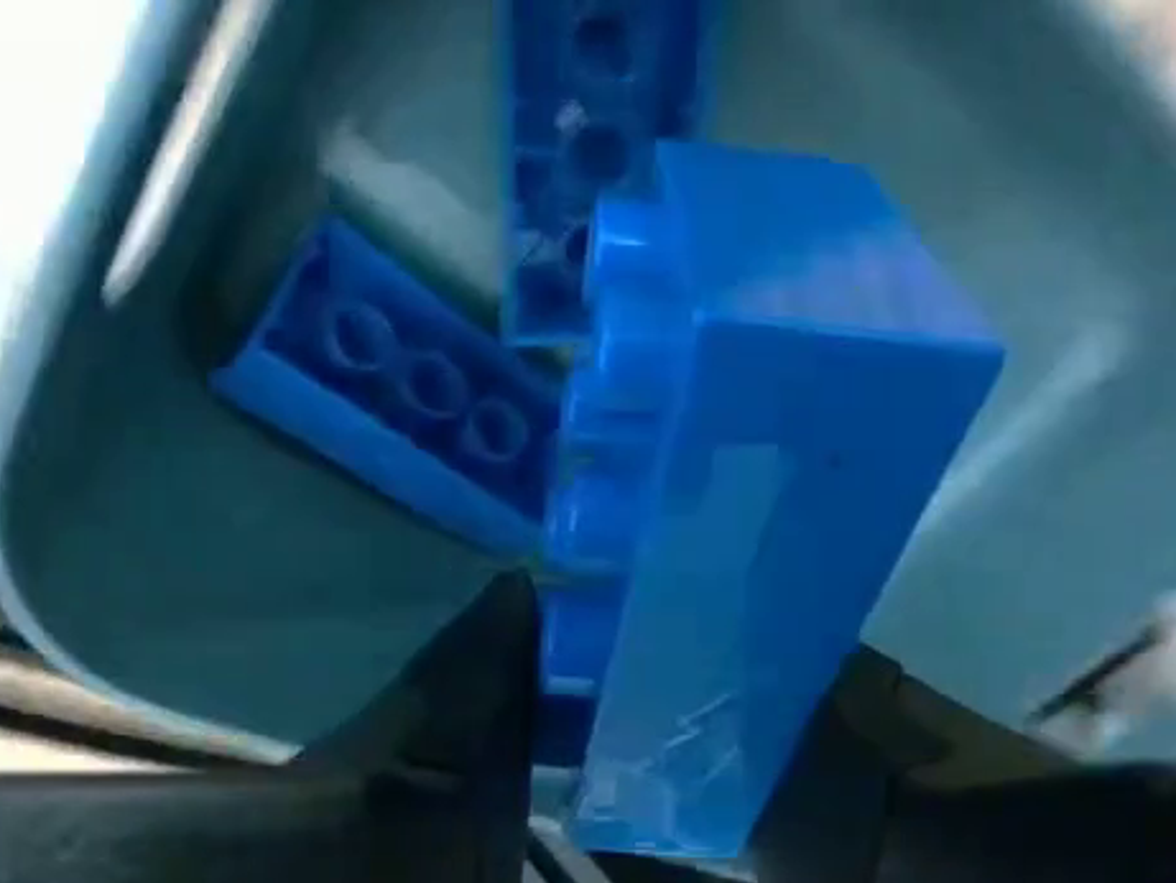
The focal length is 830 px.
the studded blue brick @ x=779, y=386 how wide 3 cm
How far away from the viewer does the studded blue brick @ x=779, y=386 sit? 6 cm
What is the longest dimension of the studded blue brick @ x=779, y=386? 7 cm
